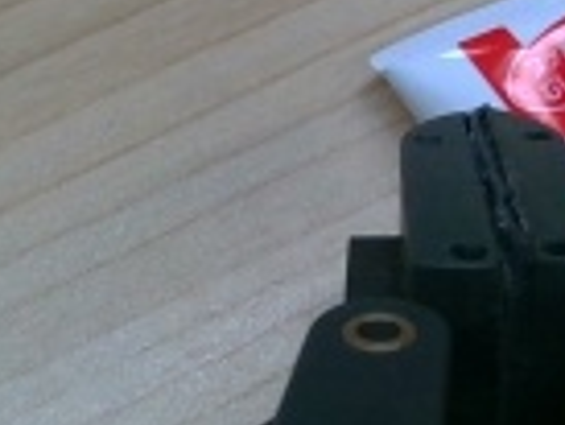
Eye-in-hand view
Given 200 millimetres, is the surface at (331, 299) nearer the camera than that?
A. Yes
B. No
A
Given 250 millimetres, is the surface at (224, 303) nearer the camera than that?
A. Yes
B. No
A
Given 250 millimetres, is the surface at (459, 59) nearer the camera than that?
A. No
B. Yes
B
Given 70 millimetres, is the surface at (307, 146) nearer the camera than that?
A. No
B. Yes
A
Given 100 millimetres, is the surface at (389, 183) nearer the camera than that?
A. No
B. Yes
A
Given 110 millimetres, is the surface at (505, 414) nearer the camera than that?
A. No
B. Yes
B
